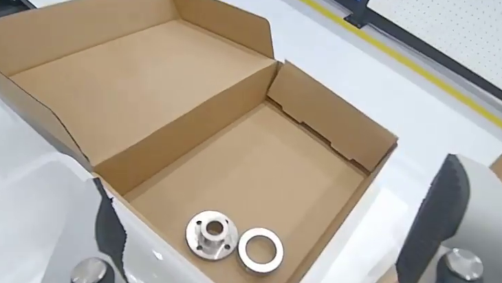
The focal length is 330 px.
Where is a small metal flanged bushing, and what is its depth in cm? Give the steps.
Location: (212, 237)
Opposite edges: (200, 212), (222, 257)
Size in pixels = √((222 − 200)² + (257 − 212)²) = 50 px
Real size ≈ 5.3 cm
Distance from the camera = focal length × real size ÷ size in pixels = 330 × 5.3 ÷ 50 = 35.0 cm
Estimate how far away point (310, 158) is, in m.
0.461
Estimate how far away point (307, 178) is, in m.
0.435
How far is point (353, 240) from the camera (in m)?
0.407
